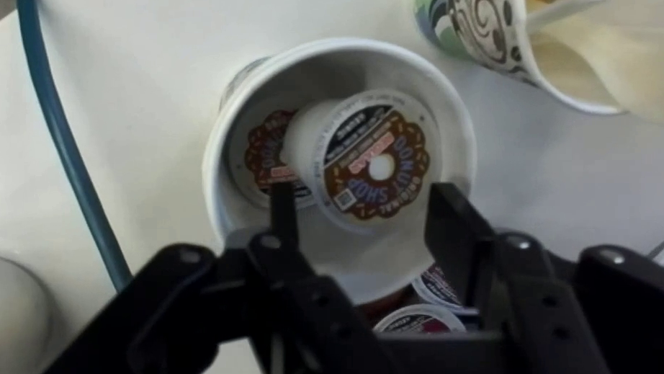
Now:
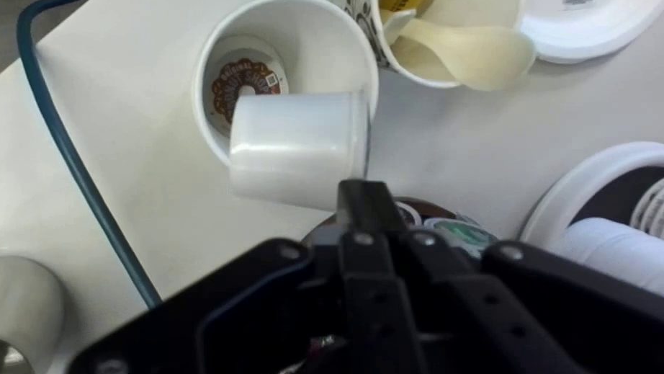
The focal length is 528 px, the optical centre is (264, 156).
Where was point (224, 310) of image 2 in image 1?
on the gripper
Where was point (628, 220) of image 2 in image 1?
out of view
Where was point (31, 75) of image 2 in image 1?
[27, 32]
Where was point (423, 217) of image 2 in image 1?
hidden
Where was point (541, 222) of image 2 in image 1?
hidden
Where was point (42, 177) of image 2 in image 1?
[34, 163]
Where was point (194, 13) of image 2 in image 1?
out of view
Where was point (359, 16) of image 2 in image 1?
out of view
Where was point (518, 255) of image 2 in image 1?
on the gripper
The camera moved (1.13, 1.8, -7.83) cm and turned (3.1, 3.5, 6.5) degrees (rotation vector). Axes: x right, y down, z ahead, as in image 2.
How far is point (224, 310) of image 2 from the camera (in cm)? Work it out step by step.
In image 1: it moves with the camera, so can't triangulate
Estimated depth: about 10.0 cm
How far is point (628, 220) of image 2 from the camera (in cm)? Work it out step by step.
In image 1: out of view, so can't triangulate
Estimated depth: about 44.1 cm
